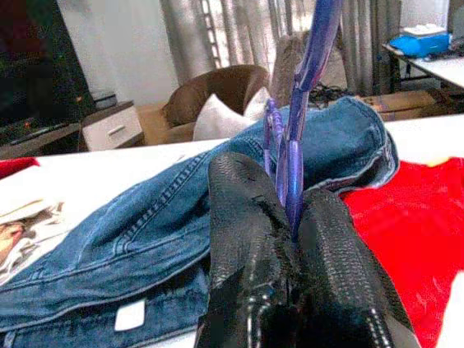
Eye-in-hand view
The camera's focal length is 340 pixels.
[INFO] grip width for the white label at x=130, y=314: 2.2 cm
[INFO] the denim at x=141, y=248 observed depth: 28.7 cm
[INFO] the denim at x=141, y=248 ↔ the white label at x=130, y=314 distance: 5.3 cm
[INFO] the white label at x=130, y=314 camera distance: 26.0 cm
